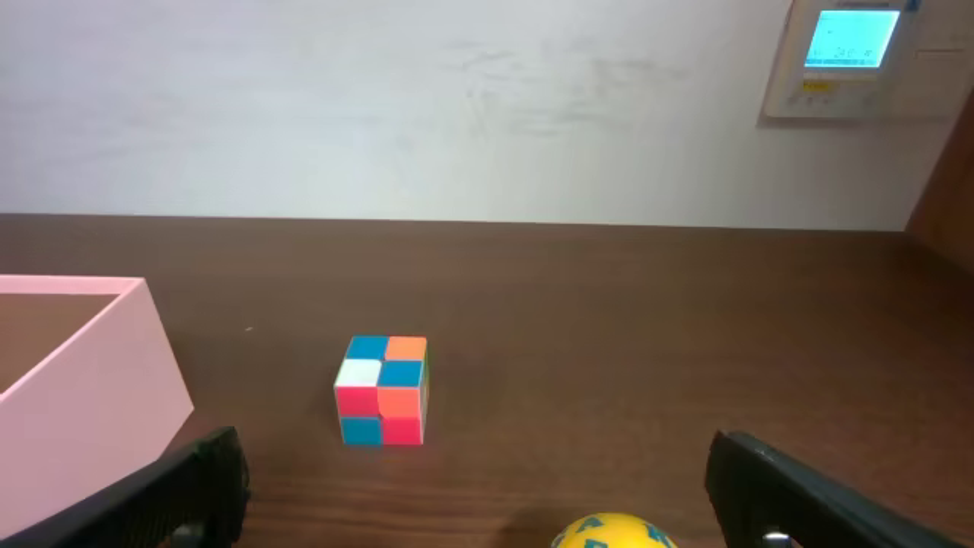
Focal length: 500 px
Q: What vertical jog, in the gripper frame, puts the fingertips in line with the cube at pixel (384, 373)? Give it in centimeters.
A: Down by 10.7 centimetres.
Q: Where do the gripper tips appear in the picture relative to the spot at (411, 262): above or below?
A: Below.
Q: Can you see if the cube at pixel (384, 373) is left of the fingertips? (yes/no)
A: Yes.
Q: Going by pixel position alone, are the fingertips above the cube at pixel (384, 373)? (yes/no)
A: No.
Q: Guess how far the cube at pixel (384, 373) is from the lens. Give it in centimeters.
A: 29.6 centimetres.
